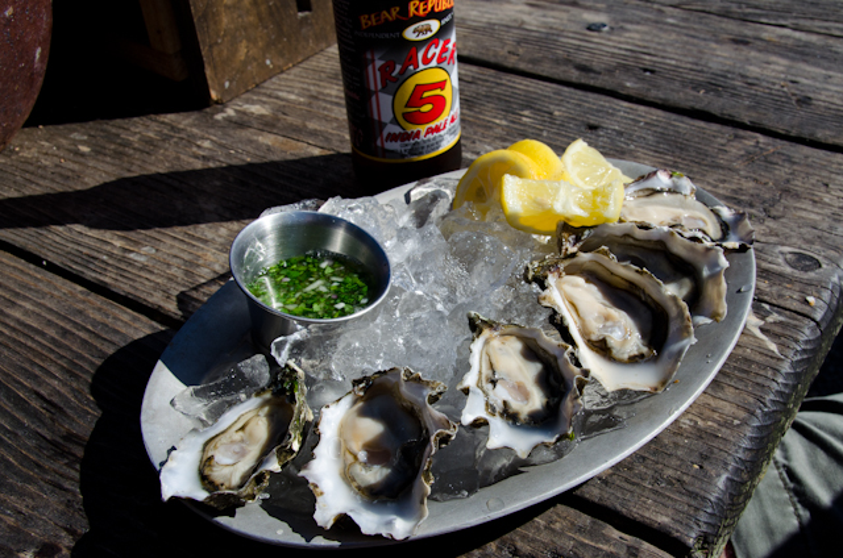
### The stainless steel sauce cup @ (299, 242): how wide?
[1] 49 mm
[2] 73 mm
2

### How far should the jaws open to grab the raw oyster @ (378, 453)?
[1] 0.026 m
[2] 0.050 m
2

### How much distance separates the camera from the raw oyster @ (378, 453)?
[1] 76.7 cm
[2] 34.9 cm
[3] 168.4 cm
2

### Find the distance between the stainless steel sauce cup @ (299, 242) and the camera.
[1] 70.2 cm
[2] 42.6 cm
2

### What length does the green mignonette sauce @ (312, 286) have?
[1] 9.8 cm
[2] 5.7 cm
2

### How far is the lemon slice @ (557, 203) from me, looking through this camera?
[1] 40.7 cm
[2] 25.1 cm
1

